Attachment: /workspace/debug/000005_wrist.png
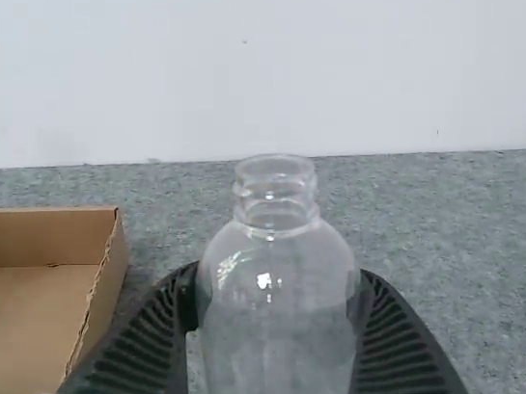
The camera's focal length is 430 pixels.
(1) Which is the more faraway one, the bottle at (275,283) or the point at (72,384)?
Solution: The bottle at (275,283)
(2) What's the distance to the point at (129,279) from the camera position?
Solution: Approx. 351 mm
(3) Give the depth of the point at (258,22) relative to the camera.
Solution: Approx. 439 mm
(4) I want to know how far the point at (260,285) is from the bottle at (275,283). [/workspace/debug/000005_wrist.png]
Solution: Approx. 4 mm
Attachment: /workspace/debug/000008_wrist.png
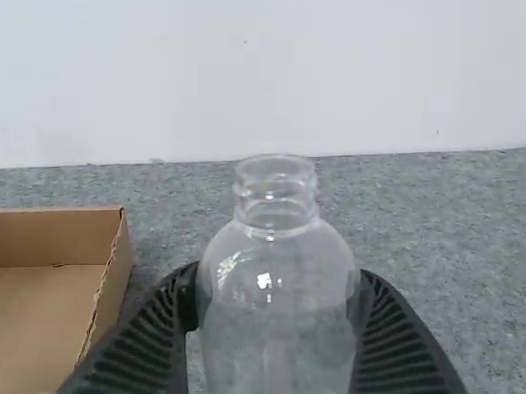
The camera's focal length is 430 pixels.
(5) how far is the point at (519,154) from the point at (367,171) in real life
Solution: Approx. 212 mm
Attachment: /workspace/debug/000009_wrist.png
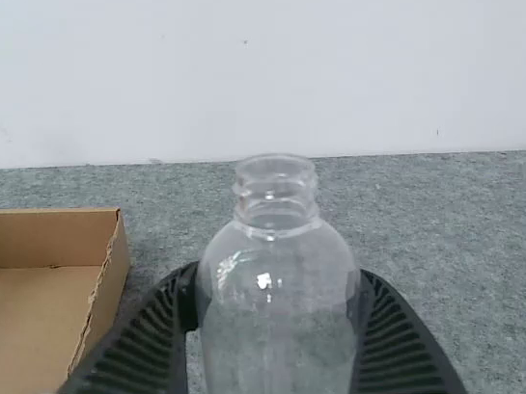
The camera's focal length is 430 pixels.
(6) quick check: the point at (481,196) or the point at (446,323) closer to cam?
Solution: The point at (446,323)
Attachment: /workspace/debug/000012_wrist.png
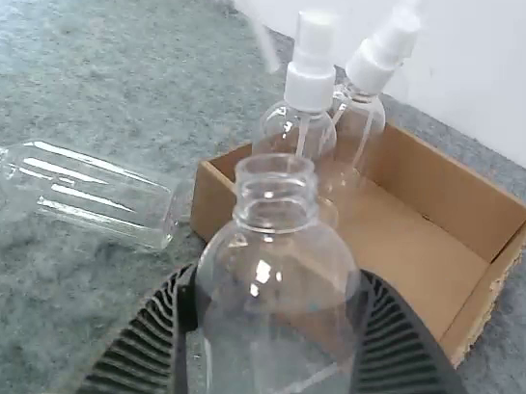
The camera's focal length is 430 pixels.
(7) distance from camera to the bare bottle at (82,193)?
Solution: Approx. 302 mm
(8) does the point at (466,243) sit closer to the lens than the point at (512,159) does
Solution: Yes
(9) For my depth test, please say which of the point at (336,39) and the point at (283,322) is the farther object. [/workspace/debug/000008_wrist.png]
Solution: The point at (336,39)
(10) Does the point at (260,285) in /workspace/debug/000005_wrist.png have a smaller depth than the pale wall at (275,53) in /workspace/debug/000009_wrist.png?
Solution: Yes
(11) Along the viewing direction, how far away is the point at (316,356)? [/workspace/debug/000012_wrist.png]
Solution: Approx. 112 mm
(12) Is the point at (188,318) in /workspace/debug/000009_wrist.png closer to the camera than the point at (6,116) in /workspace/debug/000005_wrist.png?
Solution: Yes
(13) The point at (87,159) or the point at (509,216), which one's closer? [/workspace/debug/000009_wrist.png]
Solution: The point at (509,216)
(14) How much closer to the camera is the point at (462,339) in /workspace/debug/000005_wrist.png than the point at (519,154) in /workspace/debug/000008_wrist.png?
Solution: 235 mm
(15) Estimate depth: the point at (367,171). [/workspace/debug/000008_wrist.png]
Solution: Approx. 499 mm
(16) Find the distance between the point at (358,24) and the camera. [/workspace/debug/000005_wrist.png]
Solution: Approx. 447 mm
